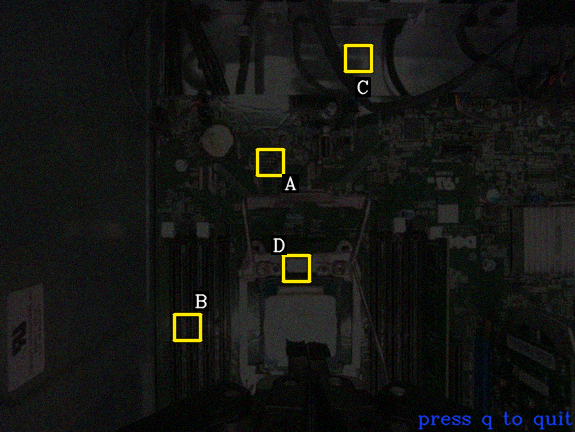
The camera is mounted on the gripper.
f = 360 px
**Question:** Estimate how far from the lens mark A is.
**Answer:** 9.0 inches.

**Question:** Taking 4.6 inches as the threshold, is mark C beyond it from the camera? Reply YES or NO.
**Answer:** YES.

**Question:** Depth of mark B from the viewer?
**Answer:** 8.9 inches.

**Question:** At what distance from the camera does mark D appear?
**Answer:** 8.8 inches.

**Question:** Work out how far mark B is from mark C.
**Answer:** 8.4 inches.

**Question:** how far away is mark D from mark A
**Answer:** 2.7 inches.

